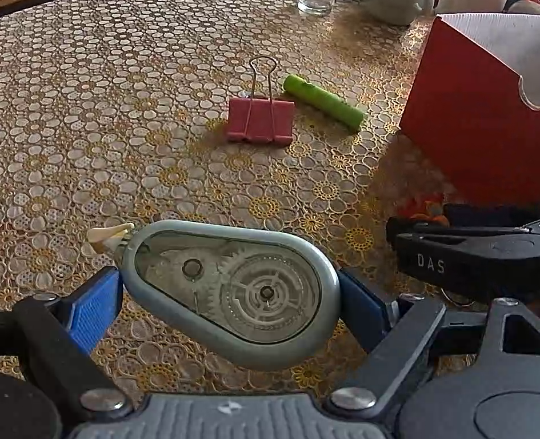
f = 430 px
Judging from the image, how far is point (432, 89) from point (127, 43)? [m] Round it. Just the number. 0.30
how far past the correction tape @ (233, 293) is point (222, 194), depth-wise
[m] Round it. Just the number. 0.15
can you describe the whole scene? a black gripper with blue pads is holding a pale, see-through correction tape dispenser over a table with a lacy, flower-patterned cover. farther back there's a reddish binder clip next to a small green cylinder, and a red box with a pale inside stands on the right. a black object marked "das" is in front of the box, and a few more things are partly visible along the top edge.
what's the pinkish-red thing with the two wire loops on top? a binder clip
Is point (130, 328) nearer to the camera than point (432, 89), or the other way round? point (130, 328)
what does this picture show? a gripper holding a correction tape dispenser above a table with a patterned cover and a few other items on it.
